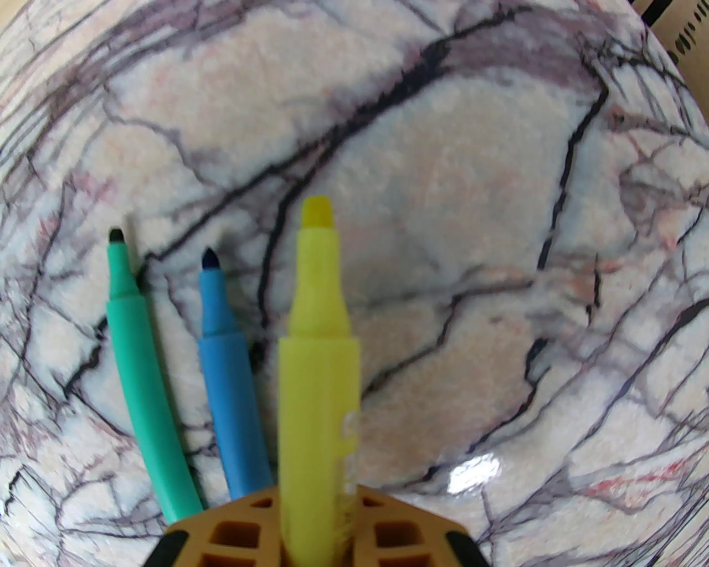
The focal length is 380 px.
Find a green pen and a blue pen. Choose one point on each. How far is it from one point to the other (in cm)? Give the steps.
Green pen: pixel (139, 360), depth ≈ 10.8 cm
Blue pen: pixel (225, 360), depth ≈ 10.2 cm
Offset in the image plane ≈ 3.1 cm
Depth offset = 10.8 - 10.2 = 0.6 cm
Total distance = √(offset in the image plane² + depth offset²) = √(3.1² + 0.6²) = 3.2 cm
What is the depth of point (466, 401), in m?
0.104
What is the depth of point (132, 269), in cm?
12.2
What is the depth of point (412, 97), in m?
0.107
